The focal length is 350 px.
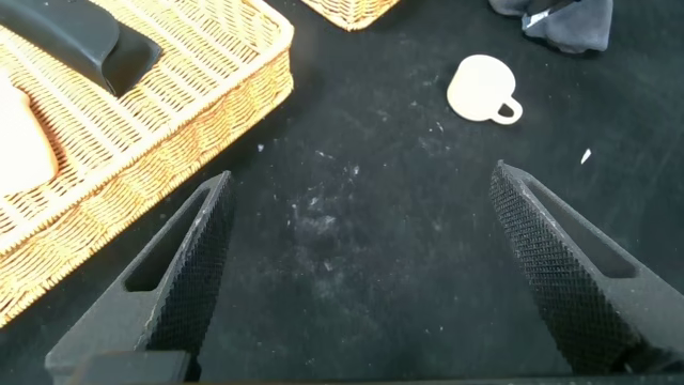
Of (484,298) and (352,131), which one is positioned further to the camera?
(352,131)

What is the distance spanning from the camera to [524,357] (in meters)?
0.26

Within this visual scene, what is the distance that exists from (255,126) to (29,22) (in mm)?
215

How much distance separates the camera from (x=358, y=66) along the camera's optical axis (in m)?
0.37

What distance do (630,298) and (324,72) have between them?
338 mm

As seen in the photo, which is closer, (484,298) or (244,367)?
(244,367)

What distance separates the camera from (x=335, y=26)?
396 mm

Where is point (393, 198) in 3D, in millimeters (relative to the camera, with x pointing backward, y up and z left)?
(-309, -6, -52)

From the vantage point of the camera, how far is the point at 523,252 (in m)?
0.10

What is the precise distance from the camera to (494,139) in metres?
0.34

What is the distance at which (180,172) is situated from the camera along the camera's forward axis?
0.948 feet

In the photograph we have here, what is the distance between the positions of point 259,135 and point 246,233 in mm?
97

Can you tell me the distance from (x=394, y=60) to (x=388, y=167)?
13.6 centimetres

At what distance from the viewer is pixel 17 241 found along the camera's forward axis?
0.676ft

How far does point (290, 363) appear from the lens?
0.810 feet

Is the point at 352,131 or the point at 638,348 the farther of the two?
the point at 352,131

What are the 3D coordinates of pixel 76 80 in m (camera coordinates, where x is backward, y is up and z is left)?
(-0.326, 0.105, 0.247)

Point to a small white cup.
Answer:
(482, 88)
